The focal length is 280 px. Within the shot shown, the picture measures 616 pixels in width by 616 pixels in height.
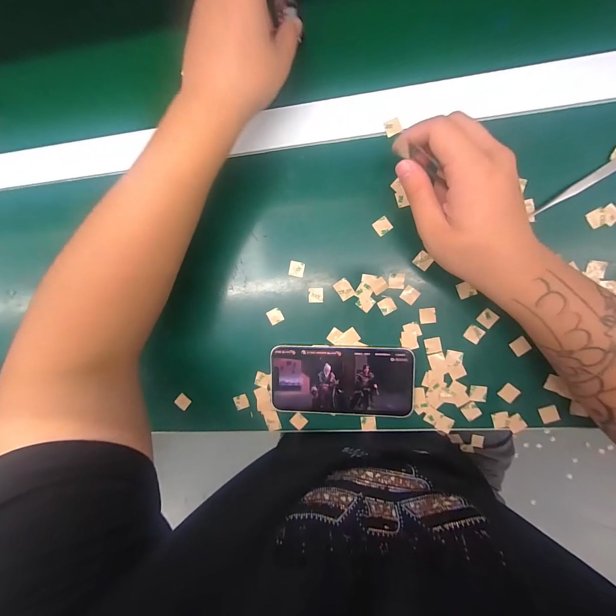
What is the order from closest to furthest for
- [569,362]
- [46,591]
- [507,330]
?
1. [46,591]
2. [569,362]
3. [507,330]

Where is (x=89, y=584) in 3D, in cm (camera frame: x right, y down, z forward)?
(-11.7, 14.8, 15.0)

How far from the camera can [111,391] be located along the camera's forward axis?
0.212m

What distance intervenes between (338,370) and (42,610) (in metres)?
0.235

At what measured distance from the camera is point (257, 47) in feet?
0.690

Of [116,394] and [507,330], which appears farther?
[507,330]

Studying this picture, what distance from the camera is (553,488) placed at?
0.985 m

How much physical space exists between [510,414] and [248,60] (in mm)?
386

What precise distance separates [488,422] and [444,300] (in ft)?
0.429

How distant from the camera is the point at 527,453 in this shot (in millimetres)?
1009

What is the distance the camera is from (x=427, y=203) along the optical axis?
0.214 m

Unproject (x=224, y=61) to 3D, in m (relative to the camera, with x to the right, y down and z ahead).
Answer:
(-0.060, -0.177, 0.202)

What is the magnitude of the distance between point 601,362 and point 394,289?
0.528 ft

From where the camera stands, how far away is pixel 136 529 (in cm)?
17.7

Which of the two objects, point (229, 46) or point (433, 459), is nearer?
point (229, 46)

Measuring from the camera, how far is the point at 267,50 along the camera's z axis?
0.711ft

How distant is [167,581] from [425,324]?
0.278m

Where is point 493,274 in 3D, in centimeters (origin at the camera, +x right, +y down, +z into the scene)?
(13.9, -2.5, 21.0)

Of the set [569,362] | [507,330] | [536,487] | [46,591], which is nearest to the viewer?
[46,591]

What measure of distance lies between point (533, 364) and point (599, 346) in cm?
7.3

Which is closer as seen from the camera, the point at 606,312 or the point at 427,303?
the point at 606,312

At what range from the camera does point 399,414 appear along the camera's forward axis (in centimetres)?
28.4

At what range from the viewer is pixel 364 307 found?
287mm
